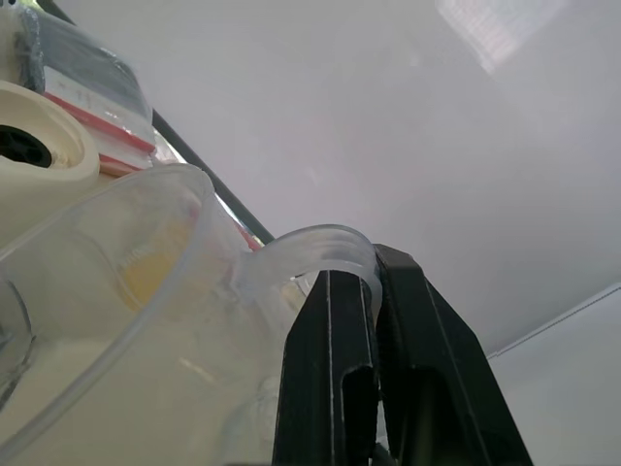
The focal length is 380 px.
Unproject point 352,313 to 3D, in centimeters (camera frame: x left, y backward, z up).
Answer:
(-0.8, -6.8, -1.4)

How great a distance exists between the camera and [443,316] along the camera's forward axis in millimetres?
68

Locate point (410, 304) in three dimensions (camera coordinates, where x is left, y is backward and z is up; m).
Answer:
(-0.019, -0.070, -0.013)

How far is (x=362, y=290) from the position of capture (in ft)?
0.240

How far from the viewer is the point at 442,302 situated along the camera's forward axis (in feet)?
0.232

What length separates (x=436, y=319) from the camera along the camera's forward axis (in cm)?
6.7

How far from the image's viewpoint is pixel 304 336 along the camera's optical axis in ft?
0.215

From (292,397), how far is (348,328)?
14 mm

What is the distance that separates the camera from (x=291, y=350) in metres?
0.065

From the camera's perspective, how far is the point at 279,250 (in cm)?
9.2

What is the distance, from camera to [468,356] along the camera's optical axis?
0.204ft

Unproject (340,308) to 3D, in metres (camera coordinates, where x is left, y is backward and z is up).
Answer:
(-0.006, -0.069, -0.013)

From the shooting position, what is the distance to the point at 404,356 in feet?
0.203
